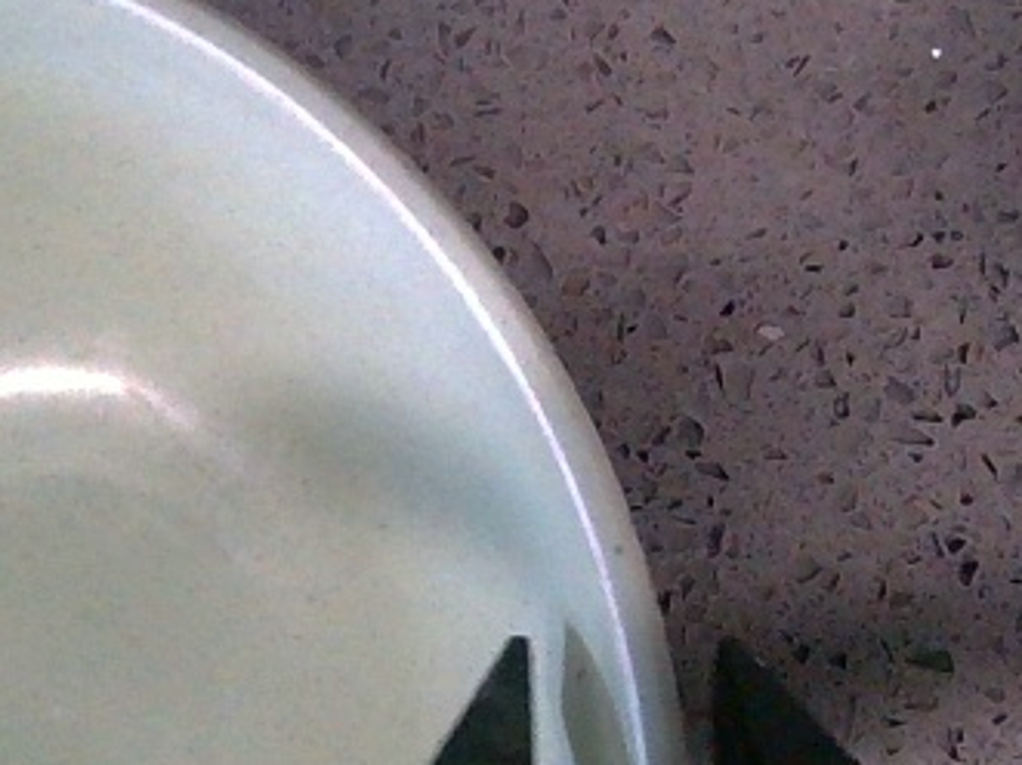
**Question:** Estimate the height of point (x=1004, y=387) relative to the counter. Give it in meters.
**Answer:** 0.000m

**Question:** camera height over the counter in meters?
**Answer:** 0.131m

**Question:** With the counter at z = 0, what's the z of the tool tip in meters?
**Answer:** 0.029m

